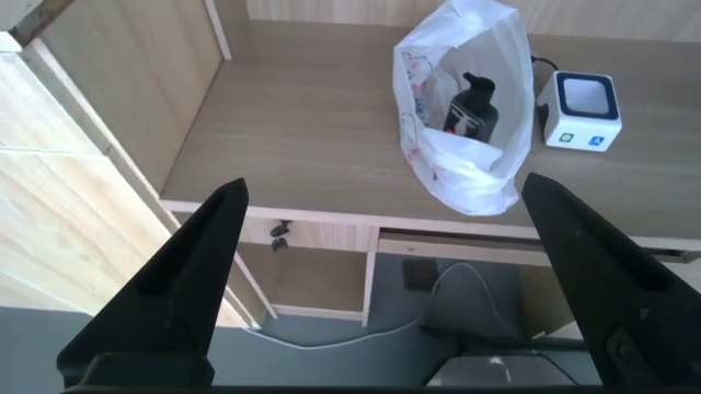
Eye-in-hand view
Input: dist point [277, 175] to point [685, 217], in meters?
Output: 0.589 meters.
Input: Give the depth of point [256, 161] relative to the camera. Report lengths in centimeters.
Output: 56.8 centimeters.
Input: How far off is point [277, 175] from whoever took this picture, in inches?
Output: 21.8 inches.
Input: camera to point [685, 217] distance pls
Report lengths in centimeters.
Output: 51.7 centimeters.
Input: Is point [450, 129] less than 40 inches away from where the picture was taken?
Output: Yes.
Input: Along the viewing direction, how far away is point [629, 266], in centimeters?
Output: 8.6 centimeters.
